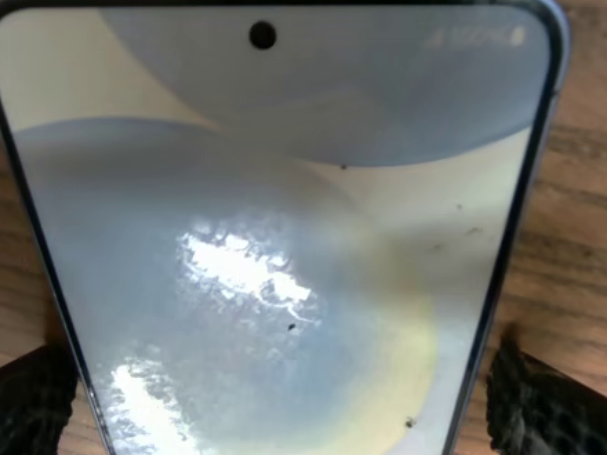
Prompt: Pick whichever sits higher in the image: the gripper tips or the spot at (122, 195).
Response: The spot at (122, 195).

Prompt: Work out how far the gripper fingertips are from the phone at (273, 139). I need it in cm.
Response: 5 centimetres.

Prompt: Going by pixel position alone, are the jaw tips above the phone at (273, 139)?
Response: No.

